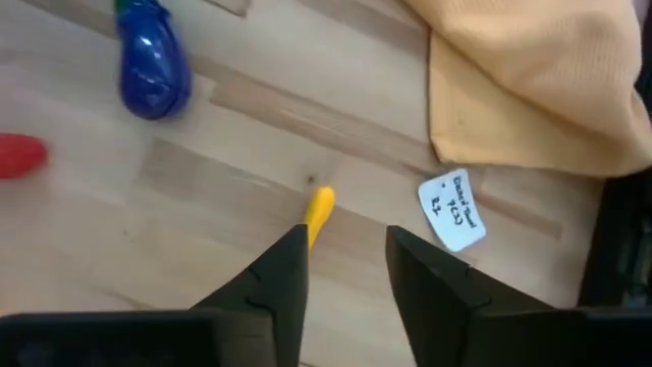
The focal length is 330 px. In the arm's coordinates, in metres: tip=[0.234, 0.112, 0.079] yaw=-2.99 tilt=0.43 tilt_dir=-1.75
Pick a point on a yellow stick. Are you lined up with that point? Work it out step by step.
Yellow stick: pixel (318, 209)
Spot straight below the gripper: (319, 222)
Error right in the image: about -0.001 m
Error up in the image: about 0.007 m
Image right, in the arm's axes = (cos(yaw), sin(yaw)) = (cos(-2.99), sin(-2.99)) = (-0.989, -0.151)
Image up, in the arm's axes = (-sin(yaw), cos(yaw)) = (0.151, -0.989)
Move = error right * image right + error up * image up = -0.001 * (-0.989, -0.151) + 0.007 * (0.151, -0.989) = (0.002, -0.007) m
Target = tip + move = (0.234, 0.112) + (0.002, -0.007) = (0.236, 0.105) m
Length of the move = sqrt(0.002^2 + (-0.007)^2) = 0.007 m
Lined up (within 0.02 m)? 0.007 < 0.02, so yes
